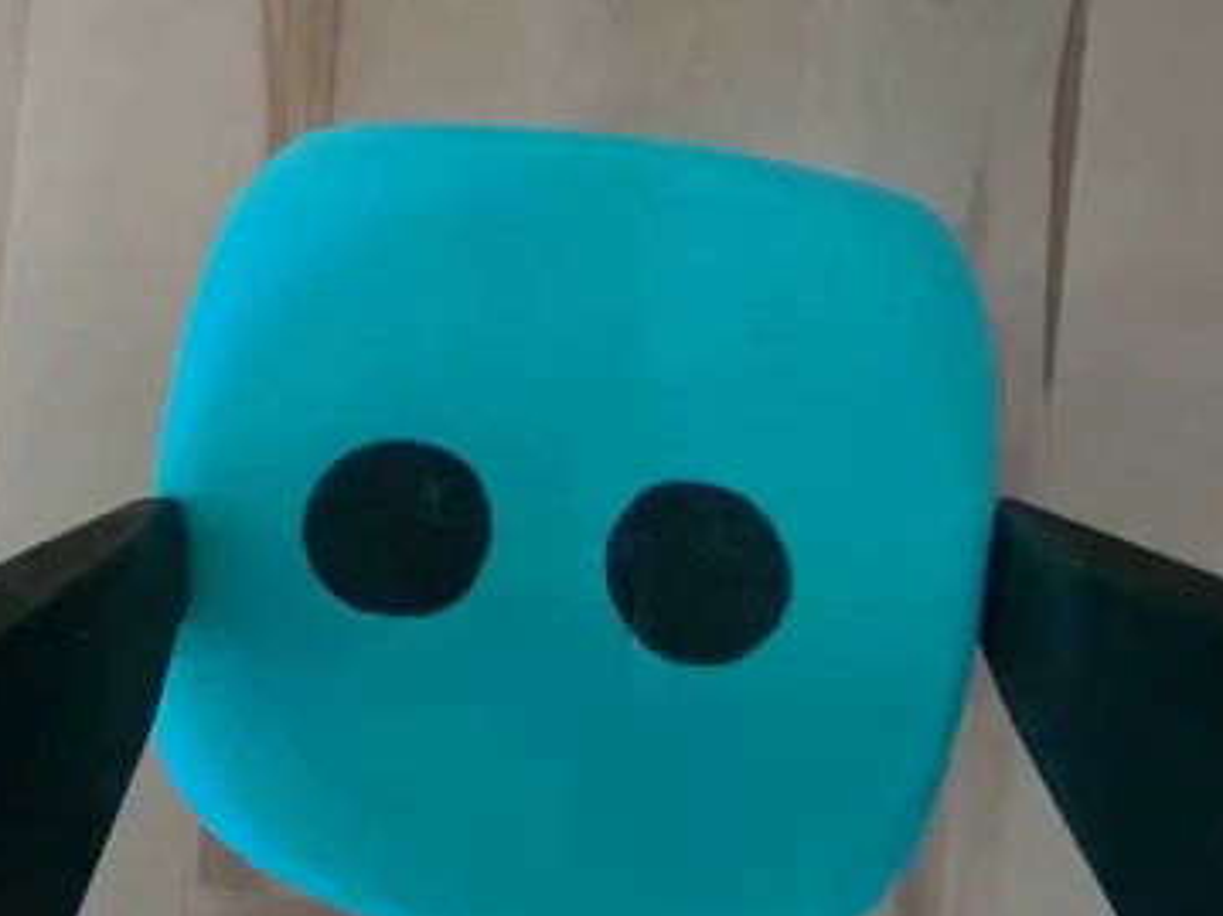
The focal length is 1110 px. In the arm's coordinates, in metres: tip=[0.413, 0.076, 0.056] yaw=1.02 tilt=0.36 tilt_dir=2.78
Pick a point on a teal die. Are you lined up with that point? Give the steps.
Teal die: pixel (570, 526)
Going straight down, the gripper lands at: (581, 539)
Offset right in the picture ≈ -0.001 m
Offset up in the picture ≈ 0.002 m
Picture right, in the arm's axes = (cos(yaw), sin(yaw)) = (cos(1.02), sin(1.02)) = (0.523, 0.852)
Picture up, in the arm's axes = (-sin(yaw), cos(yaw)) = (-0.852, 0.523)
Move = offset right · picture right + offset up · picture up = -0.001 · (0.523, 0.852) + 0.002 · (-0.852, 0.523) = (-0.002, 0.000) m
New position = tip + move = (0.413, 0.076) + (-0.002, 0.000) = (0.411, 0.076) m
Distance to move = √((-0.002)² + 0.000²) = 0.002 m
Lined up (within 0.02 m)? 0.002 < 0.02, so yes
